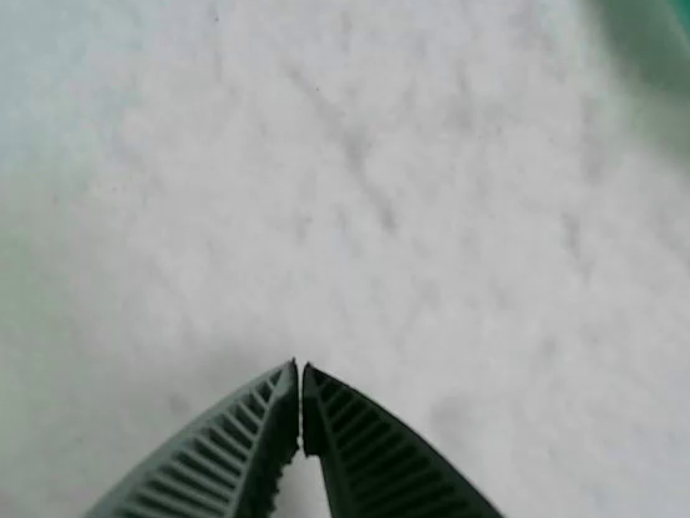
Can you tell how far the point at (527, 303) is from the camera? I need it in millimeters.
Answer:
around 141 mm
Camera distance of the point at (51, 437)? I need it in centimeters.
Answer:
around 15.3 cm
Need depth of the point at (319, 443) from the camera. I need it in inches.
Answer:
around 4.4 in
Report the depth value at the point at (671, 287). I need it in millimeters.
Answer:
around 136 mm
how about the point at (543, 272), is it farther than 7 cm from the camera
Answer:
yes
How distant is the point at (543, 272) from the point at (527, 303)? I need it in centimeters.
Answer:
around 0.9 cm
